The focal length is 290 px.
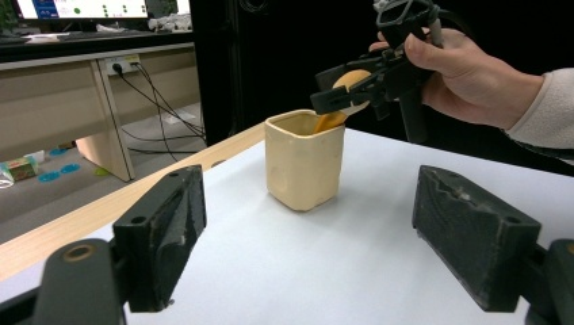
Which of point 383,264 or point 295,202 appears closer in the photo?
point 383,264

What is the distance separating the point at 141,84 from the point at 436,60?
159.1 centimetres

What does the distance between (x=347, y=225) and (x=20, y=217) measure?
167.0 centimetres

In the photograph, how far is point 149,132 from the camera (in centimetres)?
225.9

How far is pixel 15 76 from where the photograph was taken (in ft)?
3.710

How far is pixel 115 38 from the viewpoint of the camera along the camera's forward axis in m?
0.996

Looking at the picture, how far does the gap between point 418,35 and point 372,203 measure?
21.9 centimetres

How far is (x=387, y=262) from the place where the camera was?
31.6cm

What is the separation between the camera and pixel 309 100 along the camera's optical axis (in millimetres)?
1280

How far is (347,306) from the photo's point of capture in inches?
10.59

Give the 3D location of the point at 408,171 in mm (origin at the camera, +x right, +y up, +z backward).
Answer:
(201, -14, -487)

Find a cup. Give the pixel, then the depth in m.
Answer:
(302, 163), 0.342 m

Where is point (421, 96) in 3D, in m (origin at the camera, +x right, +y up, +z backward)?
(0.154, 0.075, -0.334)

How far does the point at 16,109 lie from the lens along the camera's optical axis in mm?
1163

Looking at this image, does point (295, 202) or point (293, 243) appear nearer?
point (293, 243)

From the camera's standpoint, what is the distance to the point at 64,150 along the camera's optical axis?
6.456 ft

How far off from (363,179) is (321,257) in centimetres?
18.1

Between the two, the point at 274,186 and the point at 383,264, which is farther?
the point at 274,186
